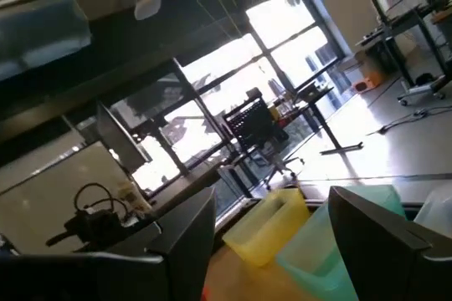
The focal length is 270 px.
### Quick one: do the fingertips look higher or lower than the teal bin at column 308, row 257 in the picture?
higher

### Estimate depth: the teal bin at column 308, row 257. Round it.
approximately 46 cm

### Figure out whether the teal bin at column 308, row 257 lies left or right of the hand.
right

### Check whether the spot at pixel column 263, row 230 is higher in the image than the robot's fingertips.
no

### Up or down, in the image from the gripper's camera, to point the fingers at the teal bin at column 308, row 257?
down

